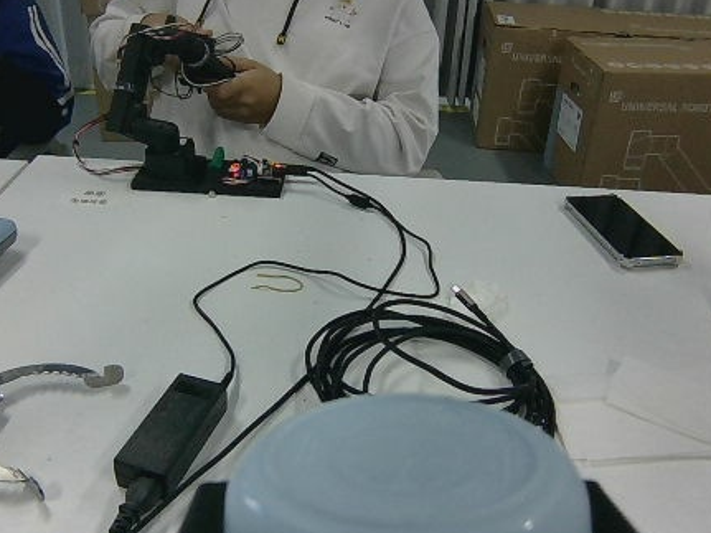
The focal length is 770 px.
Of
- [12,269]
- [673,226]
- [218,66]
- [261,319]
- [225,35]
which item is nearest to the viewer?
[261,319]

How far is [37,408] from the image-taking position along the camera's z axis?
653 mm

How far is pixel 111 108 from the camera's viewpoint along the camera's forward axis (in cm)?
99.6

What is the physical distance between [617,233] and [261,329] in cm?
46.0

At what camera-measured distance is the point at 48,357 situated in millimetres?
710

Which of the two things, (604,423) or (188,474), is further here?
(604,423)

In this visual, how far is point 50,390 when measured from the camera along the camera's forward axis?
0.67 meters

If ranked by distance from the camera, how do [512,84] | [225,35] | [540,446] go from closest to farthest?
[540,446] → [225,35] → [512,84]

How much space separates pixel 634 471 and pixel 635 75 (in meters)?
2.00

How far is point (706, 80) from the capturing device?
2401 millimetres

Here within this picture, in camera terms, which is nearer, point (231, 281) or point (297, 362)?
point (297, 362)

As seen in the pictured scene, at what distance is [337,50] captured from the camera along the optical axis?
1.26 metres

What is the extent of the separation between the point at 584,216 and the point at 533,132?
80.01 inches

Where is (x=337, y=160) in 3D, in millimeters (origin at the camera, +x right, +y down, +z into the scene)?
(-30, -176, 1273)

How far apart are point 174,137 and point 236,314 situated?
1.055 ft

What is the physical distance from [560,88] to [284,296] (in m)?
2.17

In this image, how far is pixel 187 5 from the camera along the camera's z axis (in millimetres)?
1286

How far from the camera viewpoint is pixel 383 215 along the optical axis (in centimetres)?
97.4

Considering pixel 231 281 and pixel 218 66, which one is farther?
pixel 218 66

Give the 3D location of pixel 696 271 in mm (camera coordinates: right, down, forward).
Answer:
(393, 5, 893)

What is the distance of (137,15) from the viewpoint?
1326 mm

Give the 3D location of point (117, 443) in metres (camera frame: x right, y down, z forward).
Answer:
(-0.193, 0.144, 0.626)

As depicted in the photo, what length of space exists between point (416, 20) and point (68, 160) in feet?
2.07
